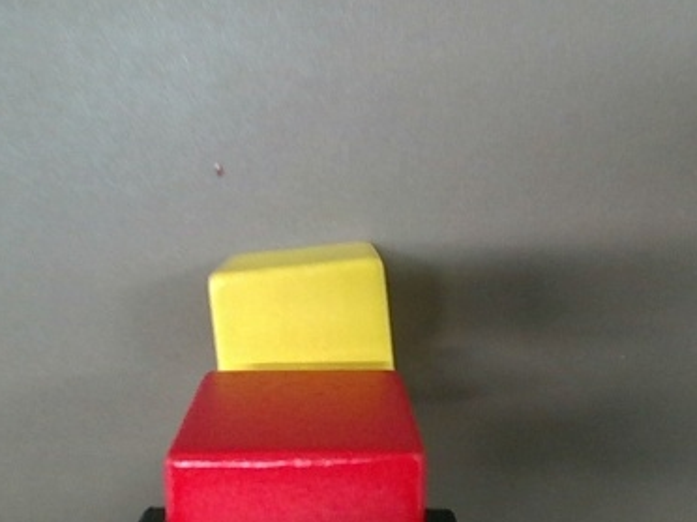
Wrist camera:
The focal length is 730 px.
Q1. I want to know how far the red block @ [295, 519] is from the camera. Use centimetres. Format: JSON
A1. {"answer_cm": 14.4}

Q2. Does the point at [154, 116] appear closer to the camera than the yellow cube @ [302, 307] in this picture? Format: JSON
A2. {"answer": false}

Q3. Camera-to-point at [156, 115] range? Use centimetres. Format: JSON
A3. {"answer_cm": 24.1}

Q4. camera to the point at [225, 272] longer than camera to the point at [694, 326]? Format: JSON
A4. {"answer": false}

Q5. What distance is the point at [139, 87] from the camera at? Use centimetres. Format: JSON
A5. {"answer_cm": 24.0}

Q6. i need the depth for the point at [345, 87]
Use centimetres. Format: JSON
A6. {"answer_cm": 24.2}

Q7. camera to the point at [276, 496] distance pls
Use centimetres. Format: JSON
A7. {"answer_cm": 14.4}

